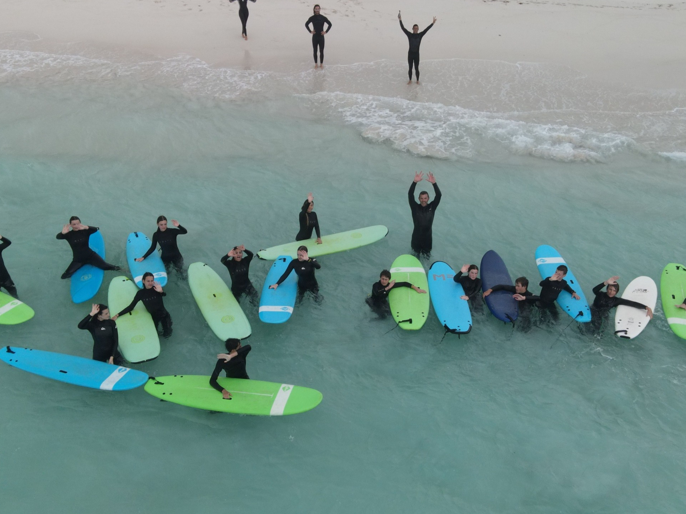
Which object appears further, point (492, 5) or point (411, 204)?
point (492, 5)

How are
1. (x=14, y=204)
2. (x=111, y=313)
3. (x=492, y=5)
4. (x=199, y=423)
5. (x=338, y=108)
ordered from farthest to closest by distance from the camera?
(x=492, y=5) → (x=338, y=108) → (x=14, y=204) → (x=111, y=313) → (x=199, y=423)

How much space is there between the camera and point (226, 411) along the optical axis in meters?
7.82

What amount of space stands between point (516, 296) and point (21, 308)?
7.49 m

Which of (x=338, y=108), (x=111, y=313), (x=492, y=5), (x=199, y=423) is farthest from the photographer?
(x=492, y=5)

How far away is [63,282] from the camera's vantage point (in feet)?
33.8

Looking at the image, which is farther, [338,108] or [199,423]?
[338,108]

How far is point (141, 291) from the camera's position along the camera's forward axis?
8950 millimetres

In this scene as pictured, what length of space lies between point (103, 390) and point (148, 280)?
161cm

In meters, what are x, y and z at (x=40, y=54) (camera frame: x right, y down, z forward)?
(-8.58, -5.76, 18.16)

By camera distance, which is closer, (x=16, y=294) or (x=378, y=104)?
(x=16, y=294)

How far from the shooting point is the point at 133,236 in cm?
1098

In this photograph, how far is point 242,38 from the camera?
61.6 feet

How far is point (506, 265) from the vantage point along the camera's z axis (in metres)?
10.6

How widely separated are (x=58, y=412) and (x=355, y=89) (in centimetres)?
1113

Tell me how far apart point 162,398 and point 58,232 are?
5.17 meters

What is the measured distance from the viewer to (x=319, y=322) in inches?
376

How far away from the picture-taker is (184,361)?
349 inches

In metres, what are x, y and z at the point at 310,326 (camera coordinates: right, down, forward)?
(-0.49, 1.07, 9.48)

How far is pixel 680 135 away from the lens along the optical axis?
14157 millimetres

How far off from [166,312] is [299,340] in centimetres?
201

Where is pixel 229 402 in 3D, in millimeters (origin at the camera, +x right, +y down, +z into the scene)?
(-1452, 1866, 7888)

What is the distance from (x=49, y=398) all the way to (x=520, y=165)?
33.2 ft
